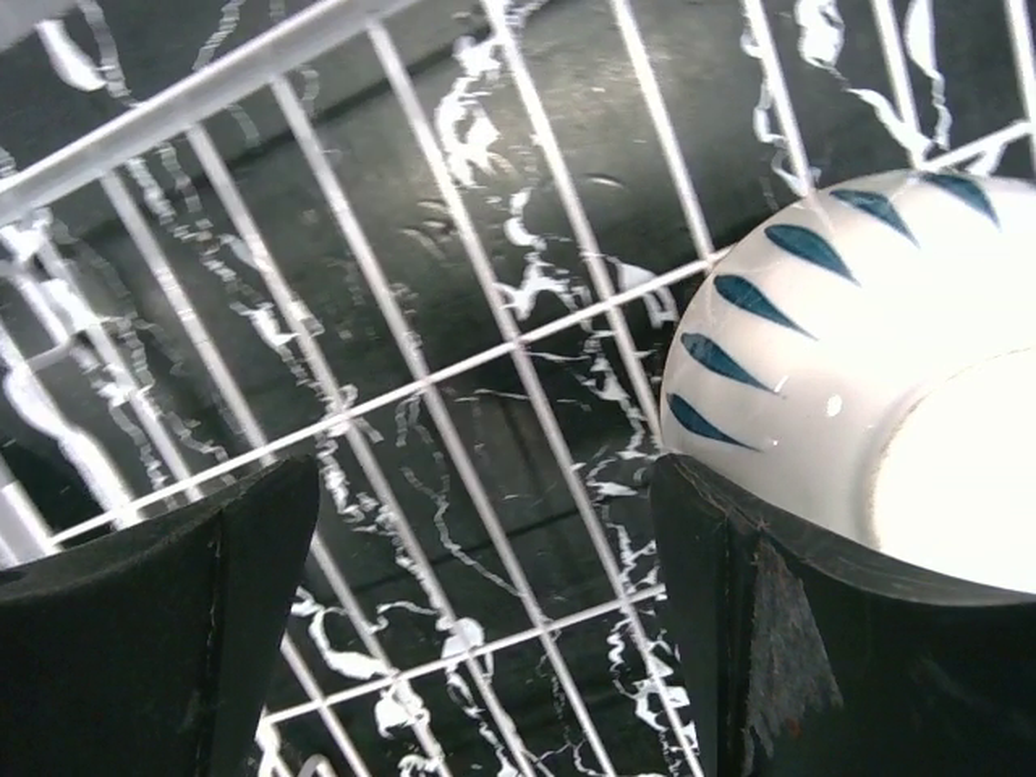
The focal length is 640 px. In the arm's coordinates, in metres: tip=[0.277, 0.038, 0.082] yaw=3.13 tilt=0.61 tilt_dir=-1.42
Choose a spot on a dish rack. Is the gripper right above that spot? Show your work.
Dish rack: at (486, 356)
Where the gripper would land: (513, 387)
Error right in the image ≈ -0.009 m
Error up in the image ≈ 0.010 m
Image right, in the arm's axes = (cos(yaw), sin(yaw)) = (cos(3.13), sin(3.13)) = (-1.000, 0.012)
Image up, in the arm's axes = (-sin(yaw), cos(yaw)) = (-0.012, -1.000)
Move = error right × image right + error up × image up = -0.009 × (-1.000, 0.012) + 0.010 × (-0.012, -1.000) = (0.009, -0.010) m
New position = tip + move = (0.277, 0.038) + (0.009, -0.010) = (0.286, 0.028) m
Distance to move = √(0.009² + (-0.010)²) = 0.013 m
Lined up (within 0.02 m)? 0.013 < 0.02, so yes
